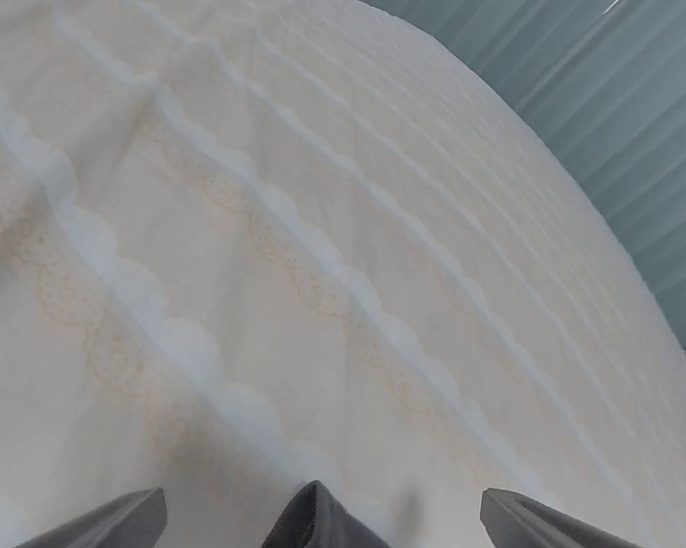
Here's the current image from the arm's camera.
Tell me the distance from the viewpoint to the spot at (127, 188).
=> Somewhere near 12.4 cm.
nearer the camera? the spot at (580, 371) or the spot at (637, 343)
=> Looks like the spot at (580, 371).
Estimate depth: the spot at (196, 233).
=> It's about 12.9 cm away.
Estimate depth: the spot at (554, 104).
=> 116.7 cm, roughly.
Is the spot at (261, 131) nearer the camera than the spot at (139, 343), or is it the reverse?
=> Pretty sure it's the spot at (139, 343).
